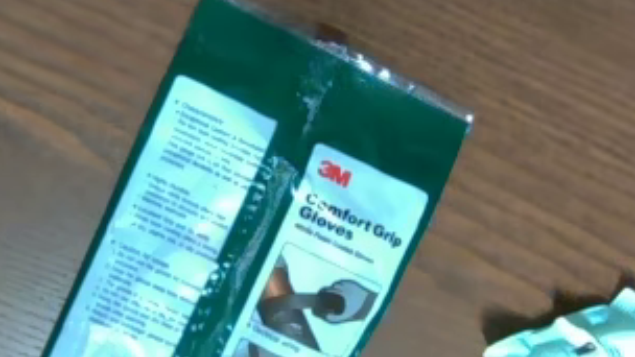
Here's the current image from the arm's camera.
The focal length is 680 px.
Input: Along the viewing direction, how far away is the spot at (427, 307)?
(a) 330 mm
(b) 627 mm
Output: (a)
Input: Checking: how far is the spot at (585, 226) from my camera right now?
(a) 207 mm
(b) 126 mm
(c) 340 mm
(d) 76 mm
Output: (c)
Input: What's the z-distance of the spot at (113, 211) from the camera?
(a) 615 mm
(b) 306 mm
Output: (b)
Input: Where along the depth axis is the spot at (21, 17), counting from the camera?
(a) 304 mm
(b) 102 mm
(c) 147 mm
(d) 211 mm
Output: (a)
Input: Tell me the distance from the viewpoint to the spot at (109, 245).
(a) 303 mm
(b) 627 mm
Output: (a)
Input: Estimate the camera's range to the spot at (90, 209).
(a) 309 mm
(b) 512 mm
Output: (a)
